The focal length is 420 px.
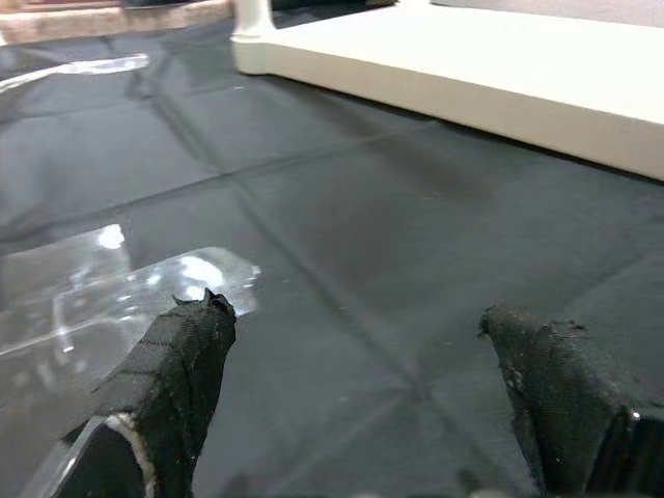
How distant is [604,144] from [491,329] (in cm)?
25.6

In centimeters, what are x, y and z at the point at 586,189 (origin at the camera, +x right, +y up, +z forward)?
(15.6, 3.8, 26.4)

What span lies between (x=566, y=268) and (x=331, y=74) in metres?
0.310

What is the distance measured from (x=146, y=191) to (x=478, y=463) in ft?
0.770

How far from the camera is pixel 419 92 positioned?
1.223 ft

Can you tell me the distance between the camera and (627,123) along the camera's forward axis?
0.937 ft

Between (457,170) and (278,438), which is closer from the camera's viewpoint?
(278,438)

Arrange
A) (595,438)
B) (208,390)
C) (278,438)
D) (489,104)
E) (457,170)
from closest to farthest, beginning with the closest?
(595,438) → (208,390) → (278,438) → (457,170) → (489,104)

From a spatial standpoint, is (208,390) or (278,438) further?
(278,438)

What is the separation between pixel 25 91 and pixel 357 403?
0.480m

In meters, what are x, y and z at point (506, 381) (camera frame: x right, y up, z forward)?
(0.039, -0.030, 0.097)

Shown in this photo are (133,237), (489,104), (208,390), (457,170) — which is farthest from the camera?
(489,104)

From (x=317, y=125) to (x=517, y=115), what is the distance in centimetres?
15.7

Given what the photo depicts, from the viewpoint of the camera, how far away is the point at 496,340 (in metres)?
0.103

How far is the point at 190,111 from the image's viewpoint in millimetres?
381

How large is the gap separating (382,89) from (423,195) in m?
0.176

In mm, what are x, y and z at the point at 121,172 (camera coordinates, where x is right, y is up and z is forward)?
(-145, 53, 286)

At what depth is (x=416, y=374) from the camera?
156 millimetres

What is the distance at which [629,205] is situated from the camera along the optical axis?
249 mm

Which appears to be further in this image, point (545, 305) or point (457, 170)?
point (457, 170)

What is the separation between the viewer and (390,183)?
0.898ft

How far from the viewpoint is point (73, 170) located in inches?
11.35

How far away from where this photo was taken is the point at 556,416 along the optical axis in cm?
7.7
